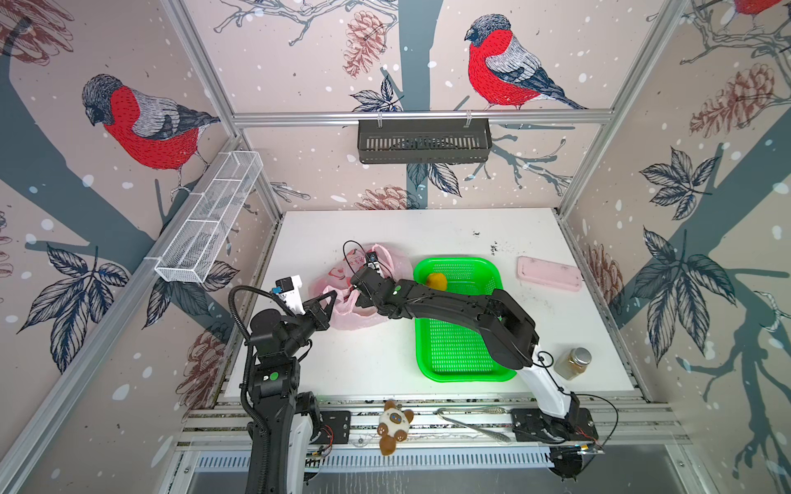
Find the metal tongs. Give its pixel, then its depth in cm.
(440, 412), 77.1 cm
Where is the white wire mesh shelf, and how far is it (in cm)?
(194, 246), 73.4 cm
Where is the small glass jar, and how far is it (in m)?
(576, 363), 0.753 m
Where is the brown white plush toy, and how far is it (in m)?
(394, 423), 0.725 m
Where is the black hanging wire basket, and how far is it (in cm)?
(380, 141), 97.4 cm
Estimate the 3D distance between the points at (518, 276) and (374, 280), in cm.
56.5
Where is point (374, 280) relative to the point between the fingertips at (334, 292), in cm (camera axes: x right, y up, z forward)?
10.6, 3.7, -5.6
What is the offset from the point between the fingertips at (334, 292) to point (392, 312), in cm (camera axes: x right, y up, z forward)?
15.0, -2.6, -9.8
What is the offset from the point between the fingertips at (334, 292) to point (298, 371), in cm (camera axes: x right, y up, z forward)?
-3.6, -12.9, -16.1
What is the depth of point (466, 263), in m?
0.98
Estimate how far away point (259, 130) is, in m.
1.01
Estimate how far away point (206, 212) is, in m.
0.81
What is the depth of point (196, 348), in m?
0.81
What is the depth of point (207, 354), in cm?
85.0
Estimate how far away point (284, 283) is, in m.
0.67
